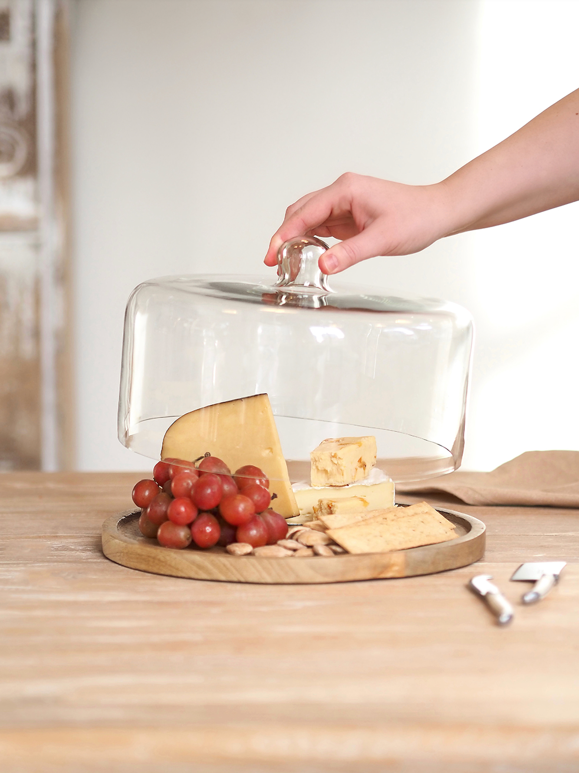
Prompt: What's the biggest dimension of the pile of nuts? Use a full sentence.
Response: From one end to the other, the pile of nuts is roughly 9.3 centimetres.

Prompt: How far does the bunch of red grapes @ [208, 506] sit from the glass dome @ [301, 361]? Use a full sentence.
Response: Measured point to point, the glass dome @ [301, 361] and the bunch of red grapes @ [208, 506] are 14.5 centimetres apart.

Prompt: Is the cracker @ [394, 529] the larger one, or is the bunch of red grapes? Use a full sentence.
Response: Size-wise, of the cracker @ [394, 529] and the bunch of red grapes, the bigger one is the bunch of red grapes.

